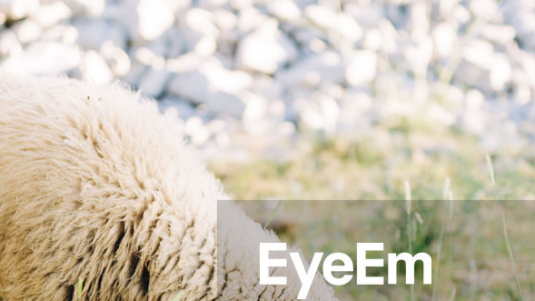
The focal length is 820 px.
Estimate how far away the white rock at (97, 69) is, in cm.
638.7
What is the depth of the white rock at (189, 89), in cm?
672.7
